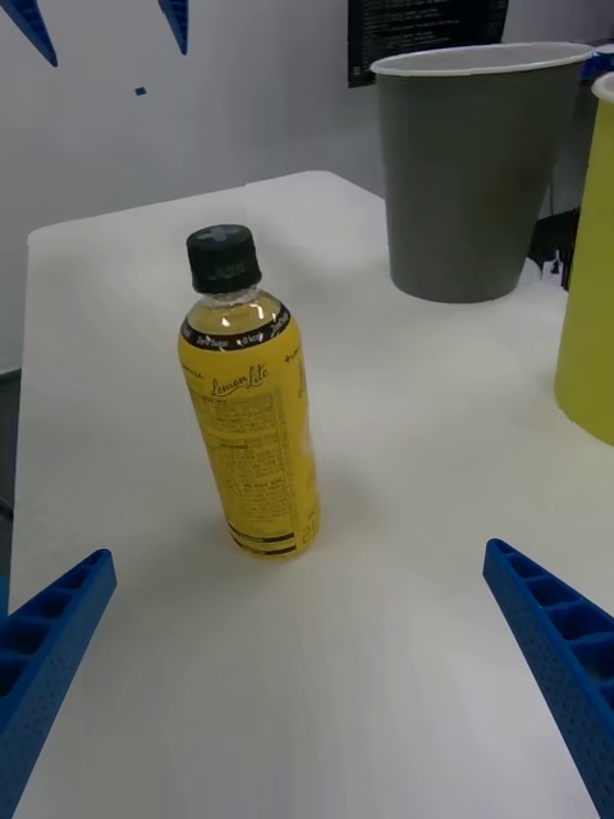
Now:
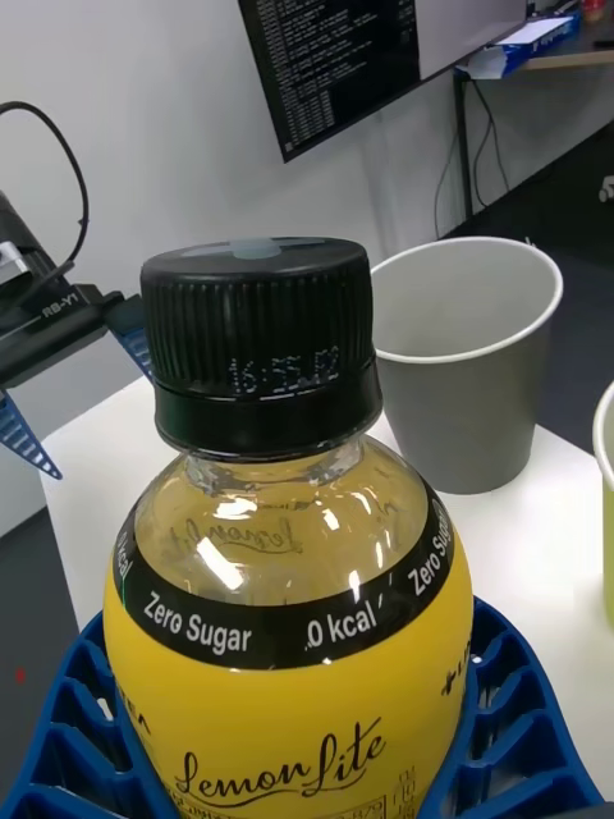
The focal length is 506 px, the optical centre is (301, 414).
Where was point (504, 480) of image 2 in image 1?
[485, 296]
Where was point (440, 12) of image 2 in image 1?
[531, 14]
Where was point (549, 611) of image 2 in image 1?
[500, 382]
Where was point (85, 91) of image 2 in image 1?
out of view
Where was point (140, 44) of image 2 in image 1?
out of view
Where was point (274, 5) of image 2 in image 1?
out of view
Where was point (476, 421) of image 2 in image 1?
[474, 188]
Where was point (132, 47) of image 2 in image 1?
out of view
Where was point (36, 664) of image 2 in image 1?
out of view
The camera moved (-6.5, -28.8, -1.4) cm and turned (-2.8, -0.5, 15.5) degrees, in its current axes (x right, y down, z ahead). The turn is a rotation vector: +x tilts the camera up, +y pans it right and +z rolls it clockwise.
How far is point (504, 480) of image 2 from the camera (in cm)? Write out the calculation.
Match in image 1: (485, 296)
Lens distortion: small
Without the rotation = (485, 296) rotated by (2.8, 0.5, -15.5) degrees = (450, 223)
Shift in y = 223 − 480 = -257 px
Pixels from centre = 223 − 414 = -191 px
Depth = (focal length × move down − pixels from centre × move ahead) / shift = (506 × (-28.8) − (-191) × (-1.4)) / (-257) = (-14572.8 − 267.4) / (-257) = -14840.2 / (-257) = 57.7 cm
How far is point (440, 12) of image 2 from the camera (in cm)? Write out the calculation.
Match in image 1: (531, 14)
Lens distortion: too large to triangulate
Estimated depth ≈ 166.5 cm
